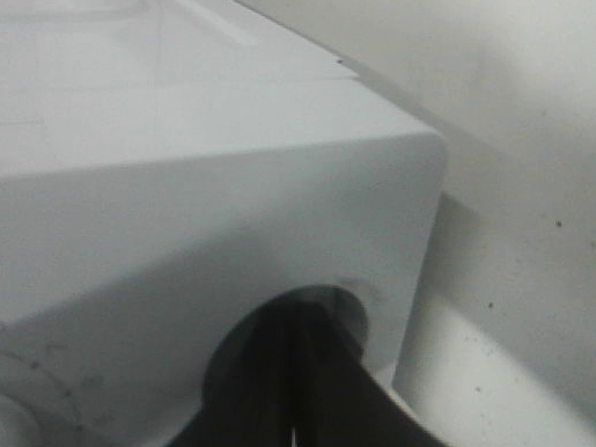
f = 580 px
Q1. What's the distance from my viewpoint to the spot at pixel (566, 353) (centimetres)?
A1. About 11.1 centimetres

Q2. Length of the straight line joining the spot at pixel (151, 202) and the spot at pixel (287, 323) (centimetres)?
A2. About 3.9 centimetres

Q3. Where along the depth axis is the spot at pixel (287, 323), counting from the camera (centimetres)?
A3. About 10.7 centimetres

Q4. does the spot at pixel (247, 110) exceed 20 centimetres in distance from the camera
(yes/no)
A4. No

